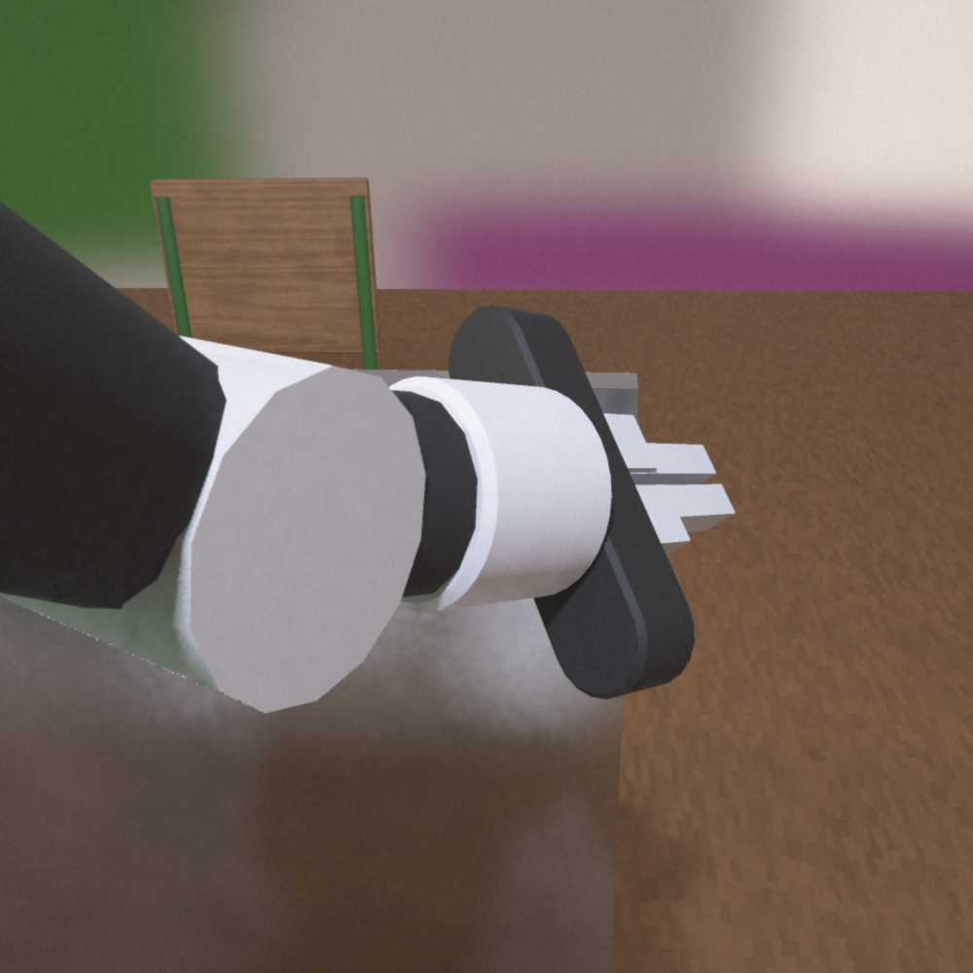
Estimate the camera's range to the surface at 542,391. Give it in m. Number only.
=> 0.310
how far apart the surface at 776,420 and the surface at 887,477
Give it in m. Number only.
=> 0.450
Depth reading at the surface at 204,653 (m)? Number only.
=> 0.194
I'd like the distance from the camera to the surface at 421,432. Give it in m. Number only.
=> 0.259
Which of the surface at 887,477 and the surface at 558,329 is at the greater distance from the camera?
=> surface at 887,477
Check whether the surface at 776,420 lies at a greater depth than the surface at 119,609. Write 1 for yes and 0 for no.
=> 1
